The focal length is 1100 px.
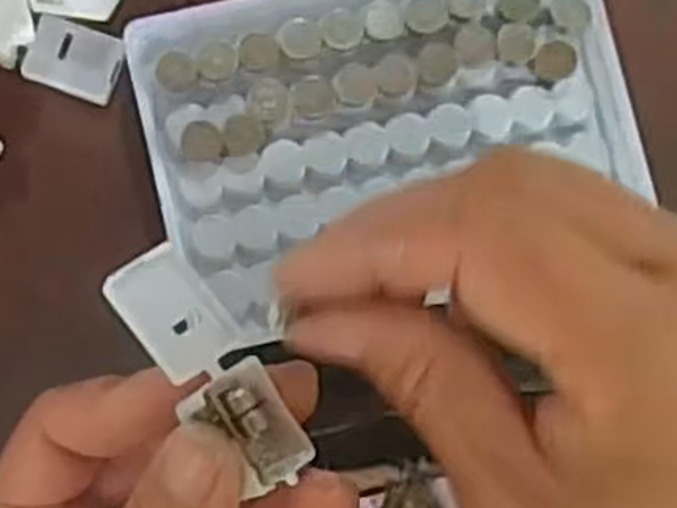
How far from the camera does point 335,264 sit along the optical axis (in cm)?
21.3

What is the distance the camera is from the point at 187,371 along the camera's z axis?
8.87 inches

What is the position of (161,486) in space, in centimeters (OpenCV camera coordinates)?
(-3.6, 4.8, 22.1)

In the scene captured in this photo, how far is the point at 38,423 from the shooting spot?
0.242m

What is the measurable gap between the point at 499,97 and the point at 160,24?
0.096 m

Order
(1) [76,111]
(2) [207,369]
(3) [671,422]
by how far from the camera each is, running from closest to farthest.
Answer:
(3) [671,422] < (2) [207,369] < (1) [76,111]

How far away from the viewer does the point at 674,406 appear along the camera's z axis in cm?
19.5

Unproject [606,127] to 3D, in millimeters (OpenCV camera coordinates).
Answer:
(72, -34, 319)

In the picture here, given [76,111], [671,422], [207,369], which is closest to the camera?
[671,422]

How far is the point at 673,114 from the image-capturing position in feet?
1.110

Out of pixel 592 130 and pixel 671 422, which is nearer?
pixel 671 422

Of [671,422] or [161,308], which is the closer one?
[671,422]

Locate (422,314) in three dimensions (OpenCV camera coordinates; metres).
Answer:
(0.016, 0.012, 0.219)

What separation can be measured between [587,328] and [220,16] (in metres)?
0.158

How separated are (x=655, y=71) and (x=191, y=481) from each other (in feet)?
0.645

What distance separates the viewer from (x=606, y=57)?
0.319 metres

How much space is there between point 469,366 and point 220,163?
111 mm

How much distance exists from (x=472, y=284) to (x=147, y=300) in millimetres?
69

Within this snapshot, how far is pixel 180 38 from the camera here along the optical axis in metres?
0.305

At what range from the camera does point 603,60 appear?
32.0 cm

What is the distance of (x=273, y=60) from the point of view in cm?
30.4

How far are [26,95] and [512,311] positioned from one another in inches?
6.85
